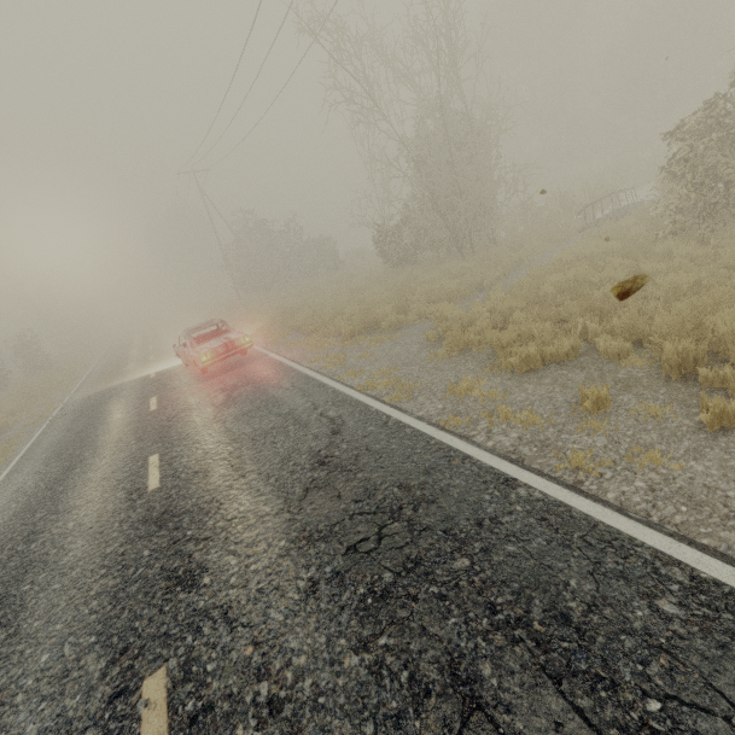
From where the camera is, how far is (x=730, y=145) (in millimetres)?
9505

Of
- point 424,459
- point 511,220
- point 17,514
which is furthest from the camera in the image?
point 511,220

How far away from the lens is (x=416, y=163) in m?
16.7

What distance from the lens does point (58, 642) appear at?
151 inches

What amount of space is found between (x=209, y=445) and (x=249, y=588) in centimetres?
387

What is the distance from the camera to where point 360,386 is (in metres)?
7.81

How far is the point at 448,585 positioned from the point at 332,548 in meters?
1.23

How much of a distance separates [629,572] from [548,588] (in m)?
0.58

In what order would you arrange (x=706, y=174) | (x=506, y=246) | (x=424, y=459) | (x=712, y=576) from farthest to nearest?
(x=506, y=246) → (x=706, y=174) → (x=424, y=459) → (x=712, y=576)

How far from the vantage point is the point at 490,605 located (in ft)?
9.28

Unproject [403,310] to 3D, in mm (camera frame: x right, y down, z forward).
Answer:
(1221, -1902, 12841)

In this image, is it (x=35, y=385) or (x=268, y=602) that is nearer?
(x=268, y=602)

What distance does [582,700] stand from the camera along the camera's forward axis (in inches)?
85.5

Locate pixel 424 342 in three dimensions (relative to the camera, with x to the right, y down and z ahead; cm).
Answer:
(141, -63, 947)

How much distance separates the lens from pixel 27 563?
541 centimetres

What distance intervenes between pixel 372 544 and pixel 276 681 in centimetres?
127

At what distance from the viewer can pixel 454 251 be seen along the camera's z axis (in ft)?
65.1

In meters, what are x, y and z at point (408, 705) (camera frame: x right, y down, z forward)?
(0.26, 2.08, 2.40)

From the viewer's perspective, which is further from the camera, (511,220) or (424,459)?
(511,220)

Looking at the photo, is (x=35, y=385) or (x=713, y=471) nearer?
(x=713, y=471)

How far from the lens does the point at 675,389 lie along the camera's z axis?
4.76 m
